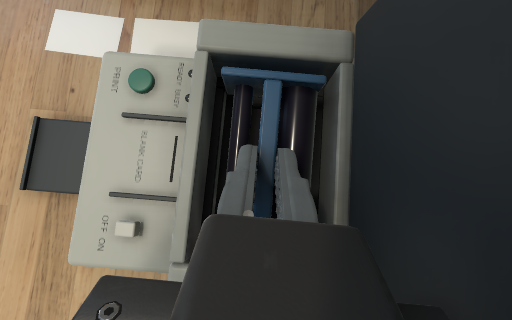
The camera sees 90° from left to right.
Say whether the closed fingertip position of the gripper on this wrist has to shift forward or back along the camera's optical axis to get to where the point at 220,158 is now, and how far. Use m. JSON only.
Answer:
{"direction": "forward", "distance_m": 0.053}

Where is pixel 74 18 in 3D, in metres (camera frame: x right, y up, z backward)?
(-0.221, 0.172, -0.314)

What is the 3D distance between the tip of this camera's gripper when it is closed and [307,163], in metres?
0.030

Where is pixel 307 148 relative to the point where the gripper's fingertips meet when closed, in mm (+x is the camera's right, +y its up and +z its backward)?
(28, 7, -8)

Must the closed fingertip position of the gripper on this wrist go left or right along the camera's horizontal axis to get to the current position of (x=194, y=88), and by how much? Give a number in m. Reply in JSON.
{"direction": "left", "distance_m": 0.048}

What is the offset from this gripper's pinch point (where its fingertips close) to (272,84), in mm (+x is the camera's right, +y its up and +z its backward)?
(4, 48, 0)

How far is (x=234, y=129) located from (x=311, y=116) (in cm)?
5.4

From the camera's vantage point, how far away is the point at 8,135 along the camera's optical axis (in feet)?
0.969

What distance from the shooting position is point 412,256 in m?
0.105

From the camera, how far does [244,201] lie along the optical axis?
0.108 meters

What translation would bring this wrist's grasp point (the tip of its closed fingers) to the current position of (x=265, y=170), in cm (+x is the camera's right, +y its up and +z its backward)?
(-0.1, -0.8, 0.4)

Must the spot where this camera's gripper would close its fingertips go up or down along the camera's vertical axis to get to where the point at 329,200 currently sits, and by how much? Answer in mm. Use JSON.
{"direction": "down", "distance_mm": 29}

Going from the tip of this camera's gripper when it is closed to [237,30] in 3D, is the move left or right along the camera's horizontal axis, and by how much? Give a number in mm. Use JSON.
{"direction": "left", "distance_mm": 20}

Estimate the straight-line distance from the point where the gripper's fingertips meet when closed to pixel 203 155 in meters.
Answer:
0.049

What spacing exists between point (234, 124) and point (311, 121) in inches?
2.12

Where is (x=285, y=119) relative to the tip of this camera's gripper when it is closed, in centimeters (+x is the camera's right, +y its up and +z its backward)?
(1.3, 2.7, -1.0)

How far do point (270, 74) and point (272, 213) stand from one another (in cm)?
9.3

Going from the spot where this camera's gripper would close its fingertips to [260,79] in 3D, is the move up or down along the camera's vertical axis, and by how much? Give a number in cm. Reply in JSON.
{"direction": "up", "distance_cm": 5.2}

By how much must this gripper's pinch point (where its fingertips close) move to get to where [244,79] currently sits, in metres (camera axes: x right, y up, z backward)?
(-0.015, 0.053, -0.006)

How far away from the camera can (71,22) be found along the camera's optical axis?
0.314 metres
